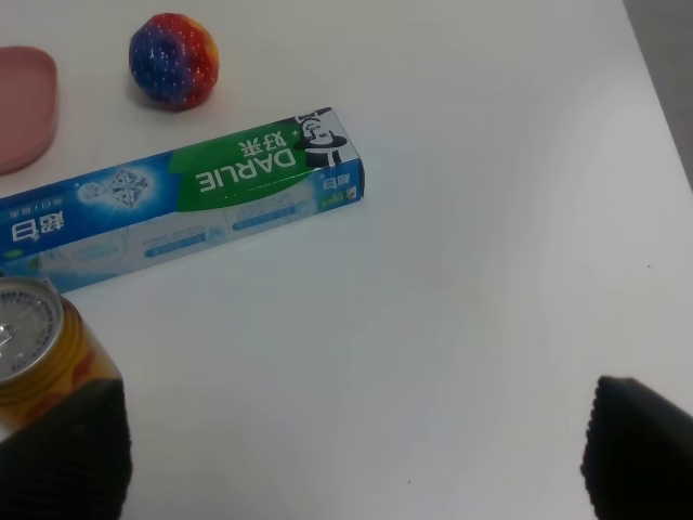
vertical offset, wrist-cam image, gripper line to the ball
A) 2.5 centimeters down
B) 2.5 centimeters up
B
How far does the hand have to reach forward to get level with the can?
A) 18.0 centimeters
B) 10.9 centimeters
A
Right or left: which way to slide the gripper toward the can?
A) right
B) left
B
Tell me the along-axis distance from the gripper's tips to the toothpaste box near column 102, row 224.
A) 29.7 centimeters
B) 72.2 centimeters
C) 112.4 centimeters
D) 46.3 centimeters
A
